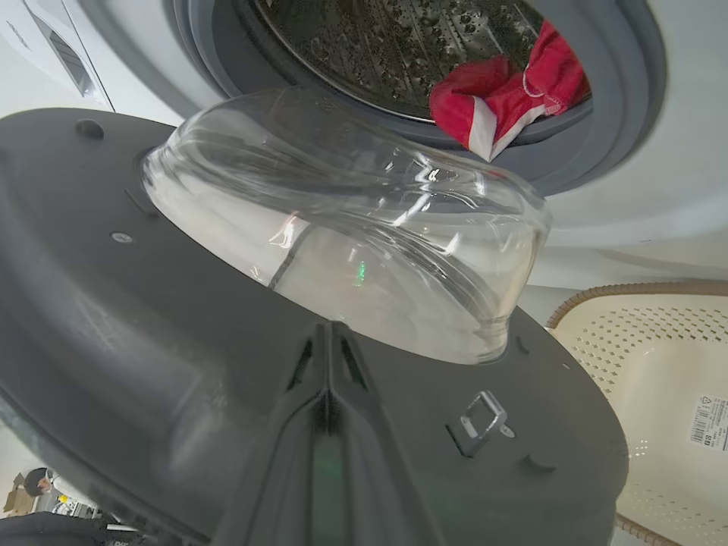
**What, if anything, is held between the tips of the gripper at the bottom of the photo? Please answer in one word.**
Nothing

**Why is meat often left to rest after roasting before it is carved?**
Resting allows the meat to retain more of its juices when it is carved.

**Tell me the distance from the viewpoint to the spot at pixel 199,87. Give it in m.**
about 0.338 m

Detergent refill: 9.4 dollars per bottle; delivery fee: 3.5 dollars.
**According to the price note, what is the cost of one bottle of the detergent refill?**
One bottle of the detergent refill costs 9.4 dollars.

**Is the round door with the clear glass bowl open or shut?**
It is open

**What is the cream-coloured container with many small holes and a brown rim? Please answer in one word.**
Basket

